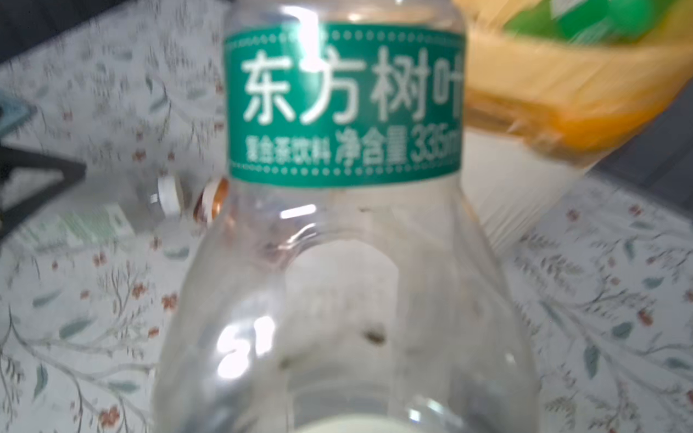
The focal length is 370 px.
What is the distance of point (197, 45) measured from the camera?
0.59m

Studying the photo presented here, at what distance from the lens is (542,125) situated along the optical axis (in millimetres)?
179

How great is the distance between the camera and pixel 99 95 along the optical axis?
0.52 metres

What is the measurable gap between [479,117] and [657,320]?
384mm

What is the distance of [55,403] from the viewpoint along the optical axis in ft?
1.11

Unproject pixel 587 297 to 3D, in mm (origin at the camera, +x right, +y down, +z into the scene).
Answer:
(270, 83, 420)

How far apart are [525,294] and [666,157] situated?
289 mm

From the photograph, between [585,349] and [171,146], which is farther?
[171,146]

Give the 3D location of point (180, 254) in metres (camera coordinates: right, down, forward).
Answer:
(-0.179, 0.036, 0.410)

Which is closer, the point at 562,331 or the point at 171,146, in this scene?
the point at 562,331

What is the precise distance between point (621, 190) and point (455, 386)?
1.888ft

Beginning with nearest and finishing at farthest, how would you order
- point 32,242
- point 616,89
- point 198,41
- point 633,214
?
point 616,89
point 32,242
point 633,214
point 198,41

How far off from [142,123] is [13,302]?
237 millimetres

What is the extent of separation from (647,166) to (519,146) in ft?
1.50

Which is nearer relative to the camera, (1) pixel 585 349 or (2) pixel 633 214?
(1) pixel 585 349

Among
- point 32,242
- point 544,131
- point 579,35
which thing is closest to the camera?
point 544,131

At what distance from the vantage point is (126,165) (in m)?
0.46

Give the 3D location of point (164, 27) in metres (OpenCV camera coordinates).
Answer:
(-0.315, -0.308, 0.614)

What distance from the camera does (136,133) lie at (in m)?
0.49

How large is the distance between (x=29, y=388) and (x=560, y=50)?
459 millimetres

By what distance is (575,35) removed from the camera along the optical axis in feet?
0.83

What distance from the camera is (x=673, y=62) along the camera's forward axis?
153 millimetres

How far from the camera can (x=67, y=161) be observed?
0.869 ft
